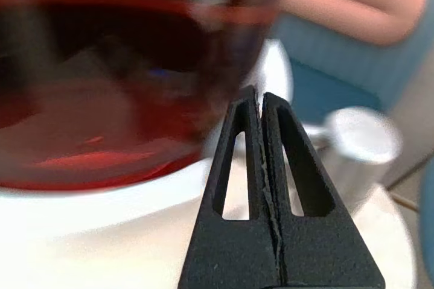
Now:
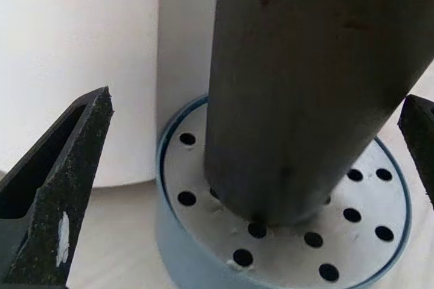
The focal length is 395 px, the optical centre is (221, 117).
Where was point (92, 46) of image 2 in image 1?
out of view
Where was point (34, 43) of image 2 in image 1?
out of view
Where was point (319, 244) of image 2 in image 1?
out of view
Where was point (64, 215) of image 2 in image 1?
on the gripper
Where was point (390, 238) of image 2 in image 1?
out of view
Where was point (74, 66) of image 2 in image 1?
out of view
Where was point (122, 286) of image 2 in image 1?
out of view
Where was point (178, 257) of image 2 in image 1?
out of view
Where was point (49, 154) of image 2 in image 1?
on the gripper
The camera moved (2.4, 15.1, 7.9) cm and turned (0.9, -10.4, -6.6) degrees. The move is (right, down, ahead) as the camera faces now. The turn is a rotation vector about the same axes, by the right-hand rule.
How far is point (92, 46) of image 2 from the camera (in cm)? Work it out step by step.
Match in image 1: out of view, so can't triangulate
Estimated depth ≈ 14.4 cm
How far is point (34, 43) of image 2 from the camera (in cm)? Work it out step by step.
Match in image 1: out of view, so can't triangulate
Estimated depth ≈ 14.2 cm
